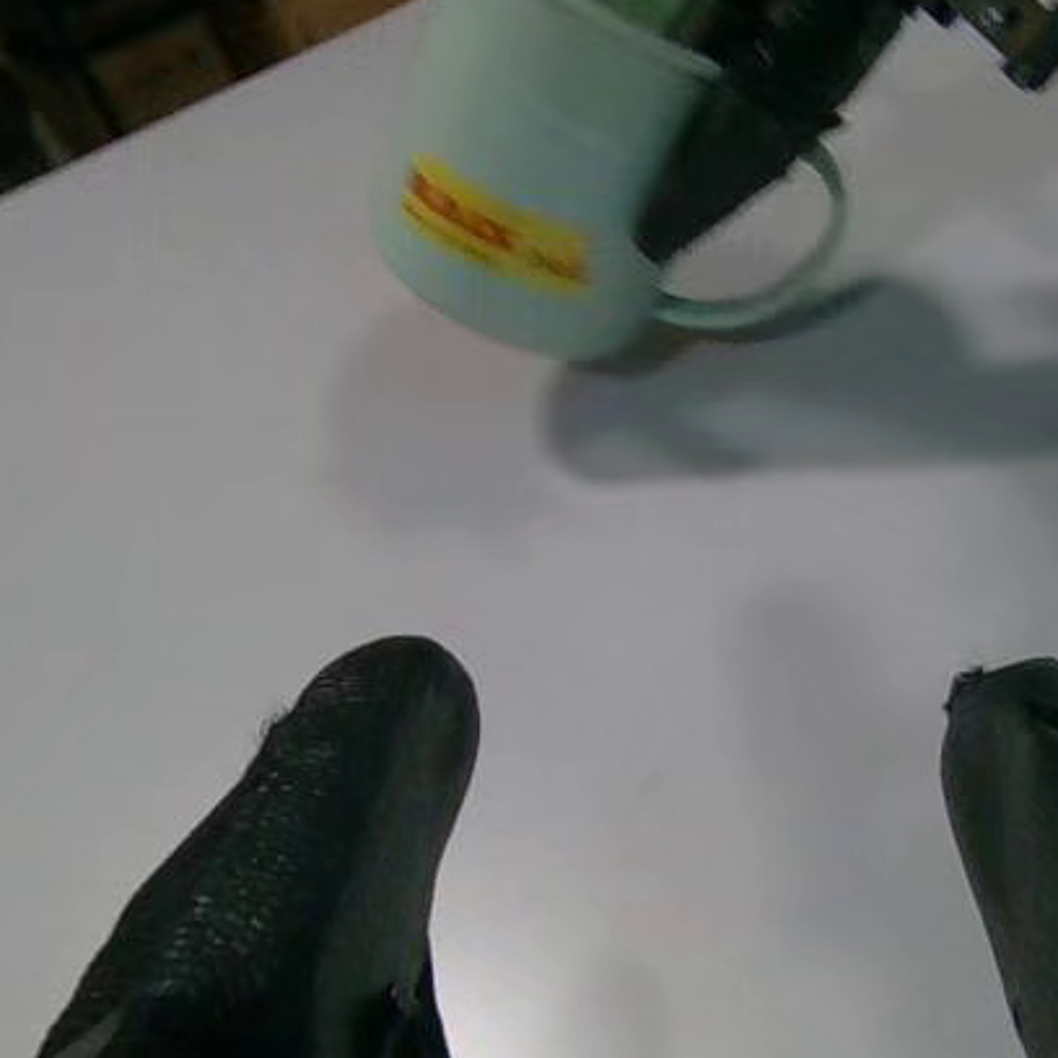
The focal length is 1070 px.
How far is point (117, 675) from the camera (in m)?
0.276
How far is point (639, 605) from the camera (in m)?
0.248
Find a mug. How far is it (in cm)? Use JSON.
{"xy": [548, 110], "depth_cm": 21.8}
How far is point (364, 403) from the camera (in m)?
0.332
